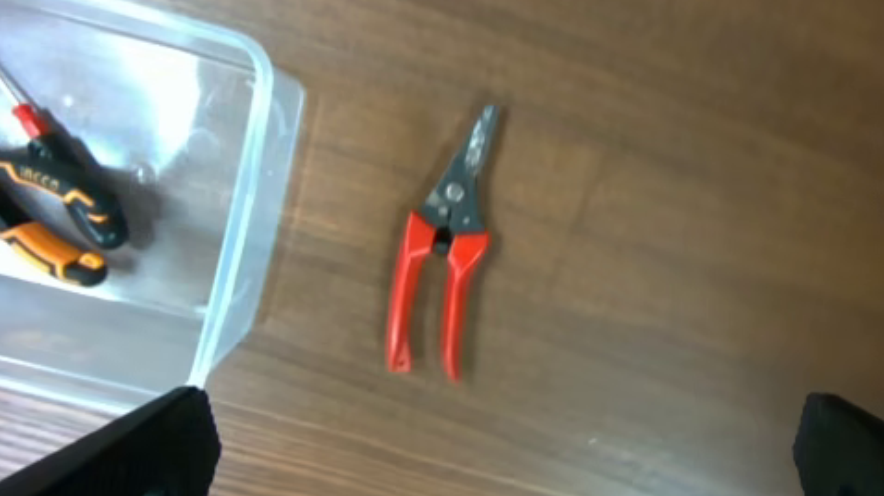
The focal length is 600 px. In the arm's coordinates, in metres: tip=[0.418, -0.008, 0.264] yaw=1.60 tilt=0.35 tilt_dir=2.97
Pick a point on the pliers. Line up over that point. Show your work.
Pliers: pixel (446, 230)
Going straight down, the gripper lands at: (478, 219)
Gap right in the image ≈ -0.019 m
Gap up in the image ≈ -0.007 m
Image right, in the arm's axes = (cos(yaw), sin(yaw)) = (cos(1.60), sin(1.60)) = (-0.029, 1.000)
Image up, in the arm's axes = (-sin(yaw), cos(yaw)) = (-1.000, -0.029)
Move = gap right * image right + gap up * image up = -0.019 * (-0.029, 1.000) + (-0.007) * (-1.000, -0.029) = (0.008, -0.019) m
New position = tip + move = (0.418, -0.008) + (0.008, -0.019) = (0.426, -0.027) m
Distance to move = sqrt(0.008^2 + (-0.019)^2) = 0.021 m
Lined up already (within 0.02 m)? 0.021 >= 0.02, so no
